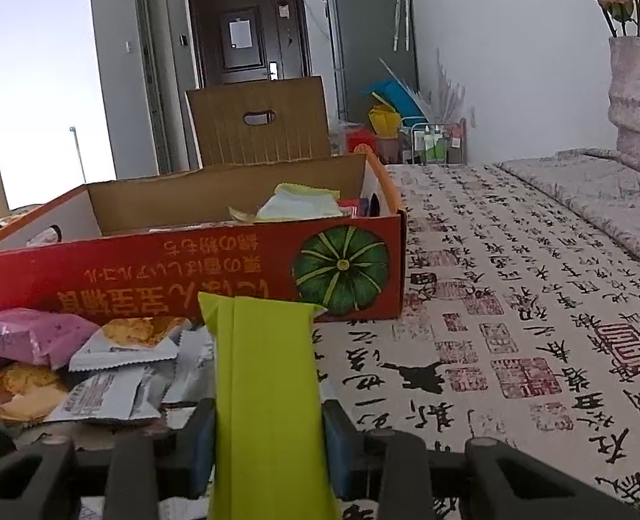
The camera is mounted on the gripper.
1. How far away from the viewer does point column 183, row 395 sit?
Looks like 22 cm.
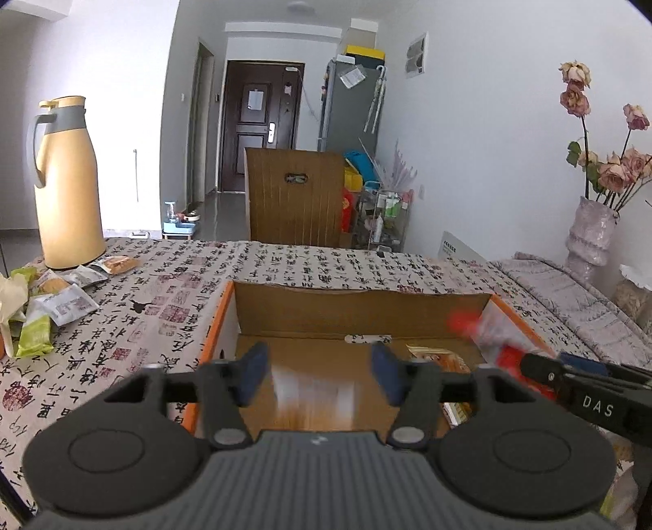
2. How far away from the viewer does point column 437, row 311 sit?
Looks like 35 cm.
